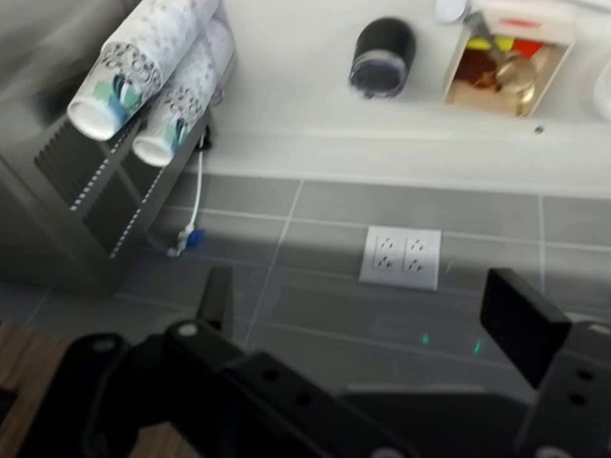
Q: Say whether the spot at pixel [543, 179] is located less than 200 centimeters from the camera that shot this. (Y/N)
A: Y.
Q: how far is the spot at pixel [366, 348] from the spot at pixel [554, 284] in real life
Round it.
A: 28 centimeters.
Q: Find the distance between the spot at pixel [83, 187] and the spot at pixel [10, 434]. Round it.
A: 39 centimeters.
Q: Can you measure the spot at pixel [456, 249] to the spot at pixel [408, 175]? Round it.
A: 17 centimeters.
Q: please estimate depth for the spot at pixel [554, 284]
Round it.
A: 69 centimeters.
Q: distance camera the spot at pixel [456, 249]
Round it.
A: 75 centimeters.
